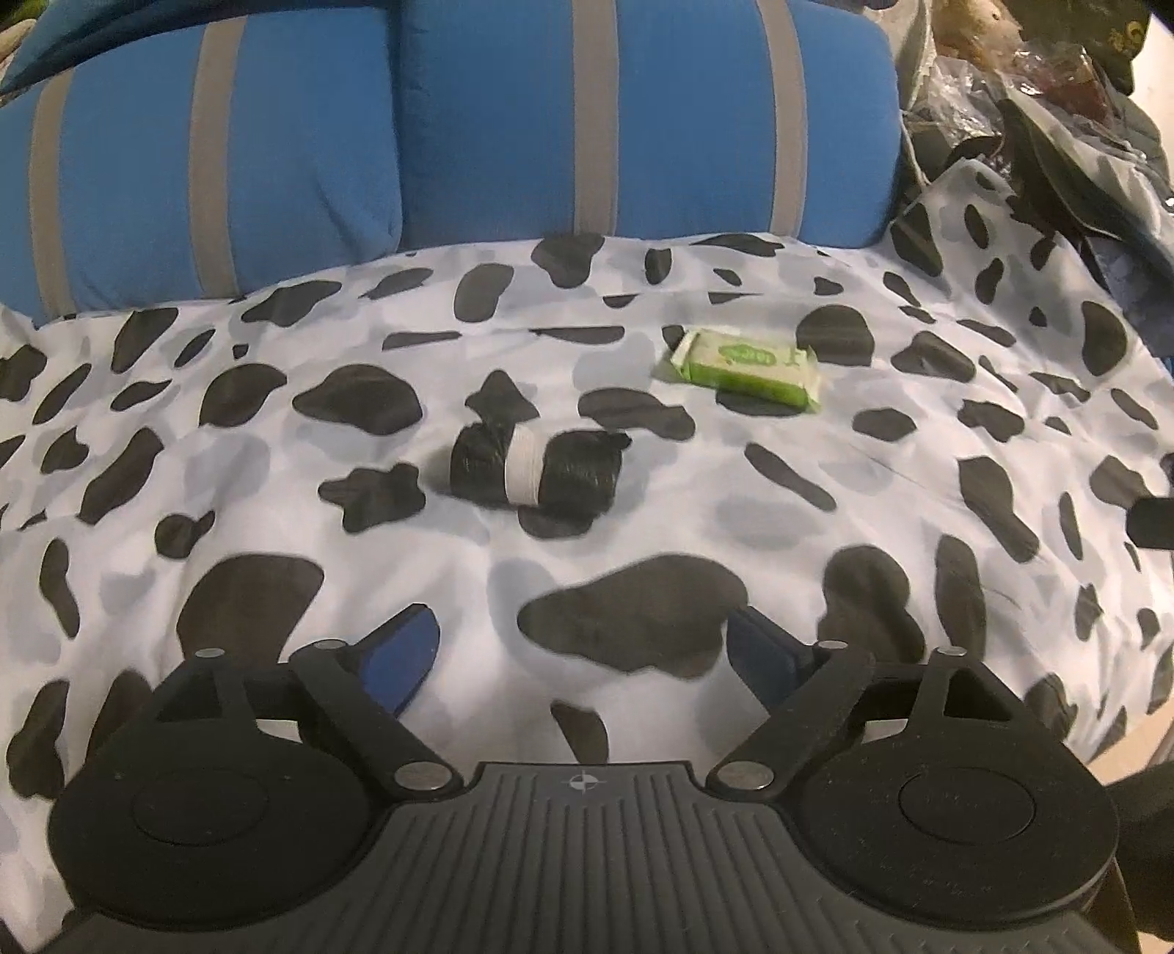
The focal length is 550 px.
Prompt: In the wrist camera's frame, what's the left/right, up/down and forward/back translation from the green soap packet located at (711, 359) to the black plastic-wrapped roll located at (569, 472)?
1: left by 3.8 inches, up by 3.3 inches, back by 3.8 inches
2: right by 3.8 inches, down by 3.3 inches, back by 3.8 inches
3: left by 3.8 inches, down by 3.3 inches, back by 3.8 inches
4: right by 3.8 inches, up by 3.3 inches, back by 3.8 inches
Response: 3

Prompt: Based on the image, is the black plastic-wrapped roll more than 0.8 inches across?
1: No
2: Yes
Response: 2

